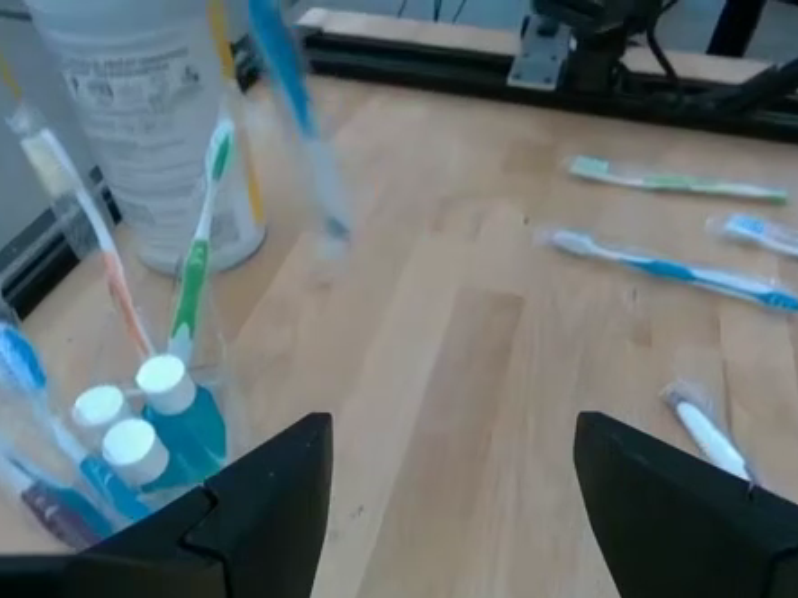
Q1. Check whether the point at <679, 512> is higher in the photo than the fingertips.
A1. No

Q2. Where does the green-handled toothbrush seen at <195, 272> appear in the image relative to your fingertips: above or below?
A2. Above

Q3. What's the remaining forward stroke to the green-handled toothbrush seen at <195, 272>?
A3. 193 mm

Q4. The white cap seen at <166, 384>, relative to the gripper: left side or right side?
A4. Left

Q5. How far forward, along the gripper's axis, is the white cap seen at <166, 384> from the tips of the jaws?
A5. 146 mm

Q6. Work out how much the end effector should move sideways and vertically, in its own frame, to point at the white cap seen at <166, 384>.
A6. Left 117 mm; down 59 mm

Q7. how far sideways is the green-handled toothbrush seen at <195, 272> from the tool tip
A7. Left 114 mm

